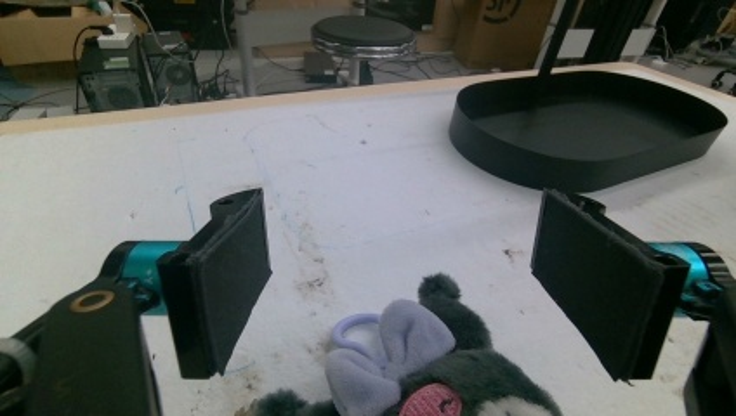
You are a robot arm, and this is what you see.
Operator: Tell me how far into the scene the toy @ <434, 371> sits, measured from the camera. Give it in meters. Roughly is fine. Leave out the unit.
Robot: 0.12
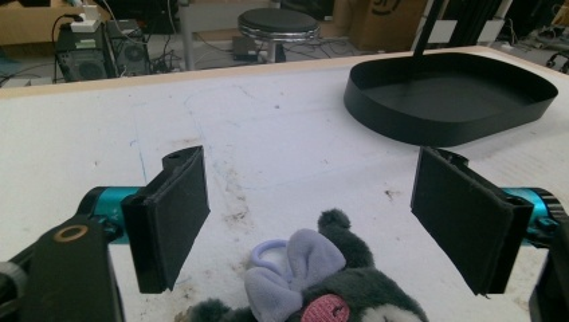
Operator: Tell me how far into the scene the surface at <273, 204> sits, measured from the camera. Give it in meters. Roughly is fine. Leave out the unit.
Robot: 0.21
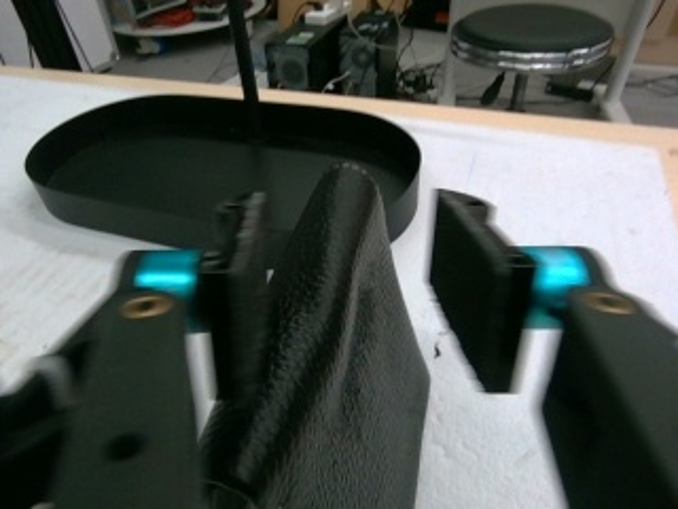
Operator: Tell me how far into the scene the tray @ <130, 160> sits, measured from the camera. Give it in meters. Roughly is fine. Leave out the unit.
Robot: 0.38
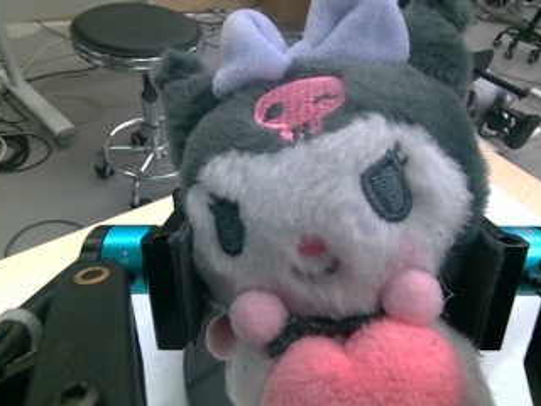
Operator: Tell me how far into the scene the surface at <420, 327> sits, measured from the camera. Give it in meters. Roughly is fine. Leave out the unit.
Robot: 0.07
